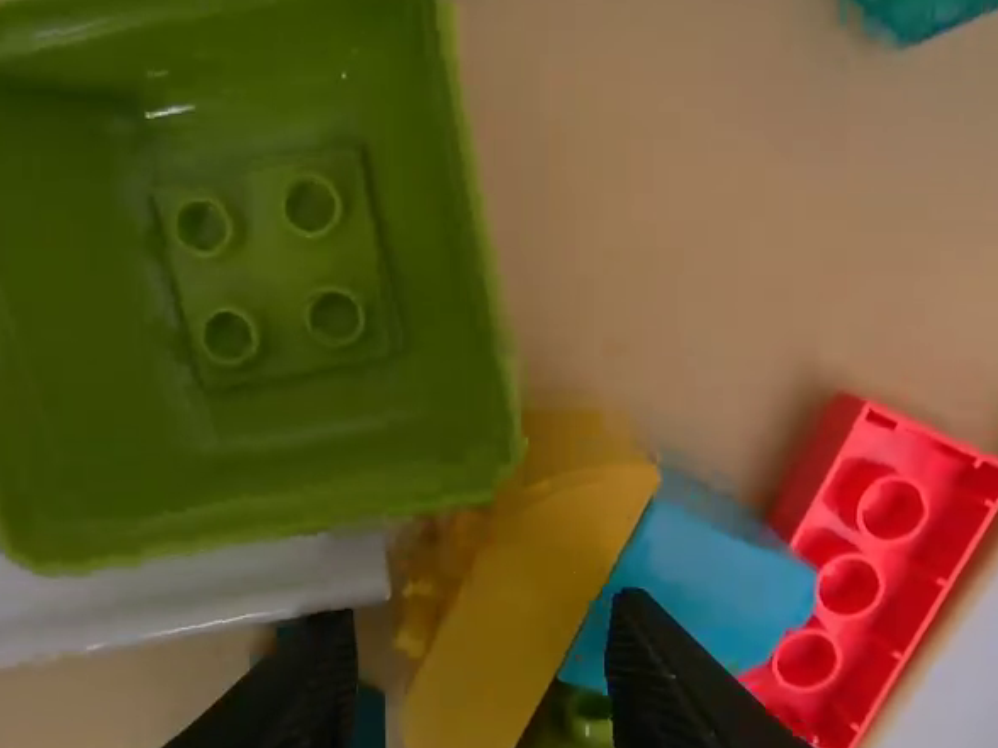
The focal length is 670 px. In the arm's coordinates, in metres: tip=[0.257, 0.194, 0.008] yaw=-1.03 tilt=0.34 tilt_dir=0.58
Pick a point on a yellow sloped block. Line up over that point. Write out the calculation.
Yellow sloped block: at (510, 630)
Spot straight below the gripper: (485, 614)
Offset right in the picture ≈ 0.003 m
Offset up in the picture ≈ -0.002 m
Picture right, in the arm's axes = (cos(yaw), sin(yaw)) = (cos(-1.03), sin(-1.03)) = (0.515, -0.857)
Picture up, in the arm's axes = (-sin(yaw), cos(yaw)) = (0.857, 0.515)
Move = offset right * picture right + offset up * picture up = 0.003 * (0.515, -0.857) + (-0.002) * (0.857, 0.515) = (0.000, -0.004) m
New position = tip + move = (0.257, 0.194) + (0.000, -0.004) = (0.257, 0.190) m
Length of the move = sqrt(0.000^2 + (-0.004)^2) = 0.004 m
Lined up before moving (within 0.02 m)? 0.004 < 0.02, so yes
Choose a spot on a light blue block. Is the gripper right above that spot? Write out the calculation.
Light blue block: at (703, 569)
Spot straight below the gripper: (485, 614)
Offset right in the picture ≈ 0.033 m
Offset up in the picture ≈ 0.007 m
Picture right, in the arm's axes = (cos(yaw), sin(yaw)) = (cos(-1.03), sin(-1.03)) = (0.515, -0.857)
Picture up, in the arm's axes = (-sin(yaw), cos(yaw)) = (0.857, 0.515)
Move = offset right * picture right + offset up * picture up = 0.033 * (0.515, -0.857) + 0.007 * (0.857, 0.515) = (0.023, -0.025) m
New position = tip + move = (0.257, 0.194) + (0.023, -0.025) = (0.280, 0.169) m
Length of the move = sqrt(0.023^2 + (-0.025)^2) = 0.034 m
Lined up (within 0.02 m)? 0.034 >= 0.02, so no
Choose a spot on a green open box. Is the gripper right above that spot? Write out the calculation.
Green open box: at (229, 318)
Spot straight below the gripper: (485, 614)
Offset right in the picture ≈ -0.043 m
Offset up in the picture ≈ 0.045 m
Picture right, in the arm's axes = (cos(yaw), sin(yaw)) = (cos(-1.03), sin(-1.03)) = (0.515, -0.857)
Picture up, in the arm's axes = (-sin(yaw), cos(yaw)) = (0.857, 0.515)
Move = offset right * picture right + offset up * picture up = -0.043 * (0.515, -0.857) + 0.045 * (0.857, 0.515) = (0.016, 0.060) m
New position = tip + move = (0.257, 0.194) + (0.016, 0.060) = (0.273, 0.254) m
Length of the move = sqrt(0.016^2 + 0.060^2) = 0.062 m
Lined up (within 0.02 m)? 0.062 >= 0.02, so no
